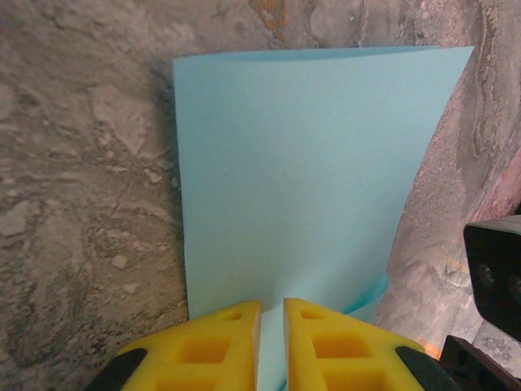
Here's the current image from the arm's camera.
In gripper-forward terms, how far away is the paper at [303, 142] from the tips? Answer: 0.6 cm from the fingertips.
Per the end effector's camera, does it need to go up or down to point at the paper at [303, 142]? Answer: Direction: up.
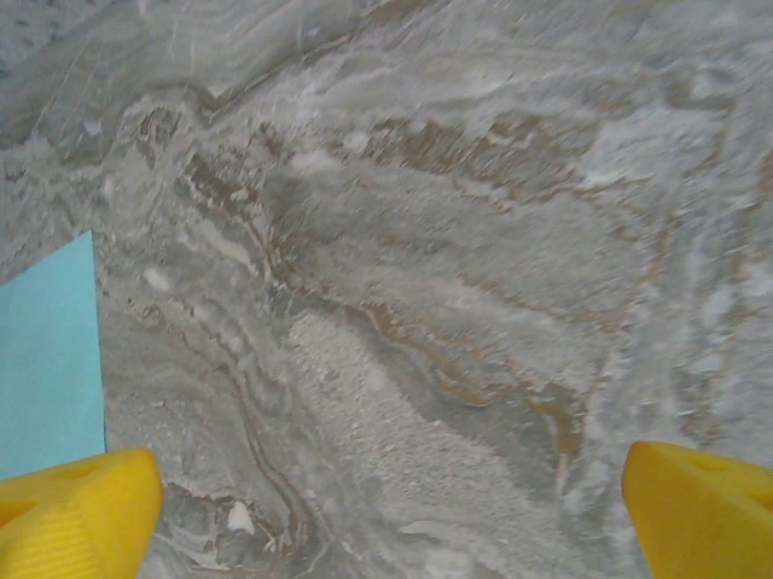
In gripper-forward terms, how far away is the teal paper at [52, 401] from the tips? Answer: 25.1 cm from the fingertips.
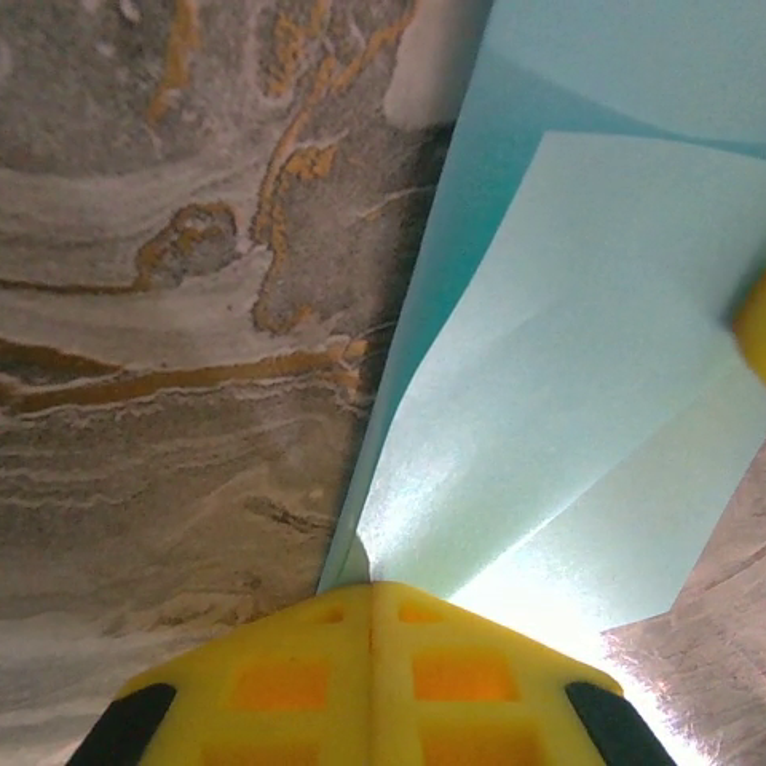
In gripper-forward terms, how far away is the unmarked teal paper at [584, 415] from the tips? Answer: 1.3 cm from the fingertips.
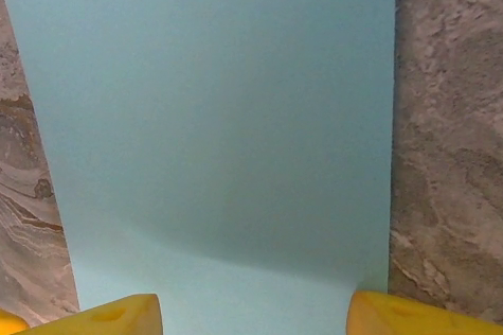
In gripper-forward terms, how far away is the unmarked teal paper at [205, 42] from the tips? Answer: 2.3 cm from the fingertips.
